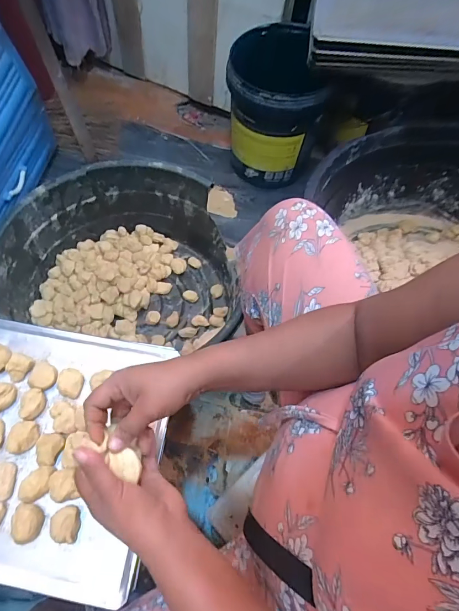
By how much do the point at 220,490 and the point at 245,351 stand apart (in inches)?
20.56

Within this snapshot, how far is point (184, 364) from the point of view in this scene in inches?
14.65

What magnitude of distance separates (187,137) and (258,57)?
1.244 feet

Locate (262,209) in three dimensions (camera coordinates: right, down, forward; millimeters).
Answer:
(101, -306, 1193)

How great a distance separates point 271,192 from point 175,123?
1.540ft

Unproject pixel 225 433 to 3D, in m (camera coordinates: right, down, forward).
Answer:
(-0.011, 0.310, 0.815)

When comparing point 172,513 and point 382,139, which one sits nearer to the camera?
point 172,513

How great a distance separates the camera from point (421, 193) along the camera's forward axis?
109.9 cm

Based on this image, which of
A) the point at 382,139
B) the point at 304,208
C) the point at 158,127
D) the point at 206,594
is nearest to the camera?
the point at 206,594

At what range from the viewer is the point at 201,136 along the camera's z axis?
4.329 ft

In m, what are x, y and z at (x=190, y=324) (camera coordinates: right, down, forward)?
(-0.109, 0.054, 0.938)

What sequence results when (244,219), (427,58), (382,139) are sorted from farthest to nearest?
(244,219) > (382,139) > (427,58)

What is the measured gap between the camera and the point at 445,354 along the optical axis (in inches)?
9.91

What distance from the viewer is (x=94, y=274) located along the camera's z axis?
0.940 m

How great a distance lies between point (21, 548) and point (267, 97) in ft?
3.372

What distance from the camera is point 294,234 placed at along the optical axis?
54.8 cm

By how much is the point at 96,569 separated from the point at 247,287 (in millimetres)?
455

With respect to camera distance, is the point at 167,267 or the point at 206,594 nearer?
the point at 206,594

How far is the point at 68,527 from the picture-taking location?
37.9cm

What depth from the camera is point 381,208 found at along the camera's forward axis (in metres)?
1.135

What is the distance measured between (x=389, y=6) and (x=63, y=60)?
107.9 centimetres

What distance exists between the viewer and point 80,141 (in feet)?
3.697

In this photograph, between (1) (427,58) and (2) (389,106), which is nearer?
(1) (427,58)
